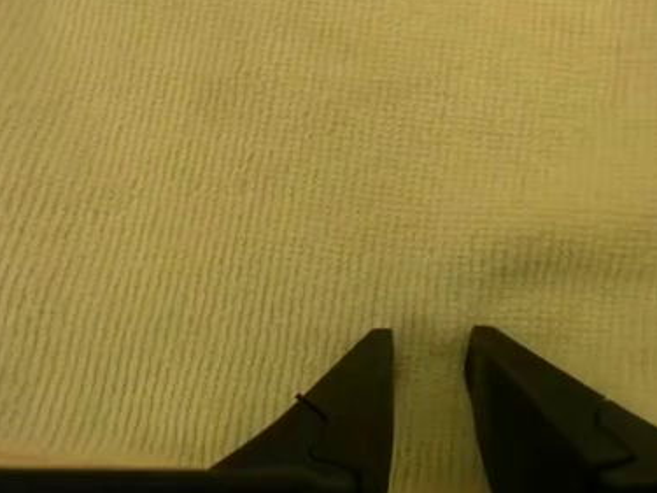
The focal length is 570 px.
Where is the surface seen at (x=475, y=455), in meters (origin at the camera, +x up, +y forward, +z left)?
(-0.040, 0.105, -0.028)

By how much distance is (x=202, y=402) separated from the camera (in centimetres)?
11.5

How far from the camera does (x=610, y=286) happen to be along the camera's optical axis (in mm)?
107

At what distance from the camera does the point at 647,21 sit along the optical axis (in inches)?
4.69

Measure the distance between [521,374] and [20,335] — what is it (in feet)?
0.327

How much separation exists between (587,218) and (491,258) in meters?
0.021

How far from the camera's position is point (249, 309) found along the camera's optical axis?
0.117m

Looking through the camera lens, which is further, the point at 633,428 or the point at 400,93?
the point at 400,93

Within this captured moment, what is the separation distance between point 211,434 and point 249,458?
0.056 metres

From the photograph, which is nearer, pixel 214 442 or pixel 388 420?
pixel 388 420

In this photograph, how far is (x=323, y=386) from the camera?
0.079 m

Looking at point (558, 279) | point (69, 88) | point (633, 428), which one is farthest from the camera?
point (69, 88)

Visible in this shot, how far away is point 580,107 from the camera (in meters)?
0.117

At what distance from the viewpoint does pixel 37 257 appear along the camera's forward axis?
0.406ft

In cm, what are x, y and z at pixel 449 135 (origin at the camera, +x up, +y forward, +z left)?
(2.3, 11.8, -2.6)

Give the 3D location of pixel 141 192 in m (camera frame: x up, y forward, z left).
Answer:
(0.012, 0.125, 0.039)

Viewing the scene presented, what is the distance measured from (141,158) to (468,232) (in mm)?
71

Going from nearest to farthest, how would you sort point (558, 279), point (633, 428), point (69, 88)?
1. point (633, 428)
2. point (558, 279)
3. point (69, 88)

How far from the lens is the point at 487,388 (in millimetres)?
90

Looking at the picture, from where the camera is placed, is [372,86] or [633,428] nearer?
[633,428]

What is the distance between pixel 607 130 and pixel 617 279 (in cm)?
3.2

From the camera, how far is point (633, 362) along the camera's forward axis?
10.3 cm

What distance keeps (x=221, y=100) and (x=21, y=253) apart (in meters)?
0.053
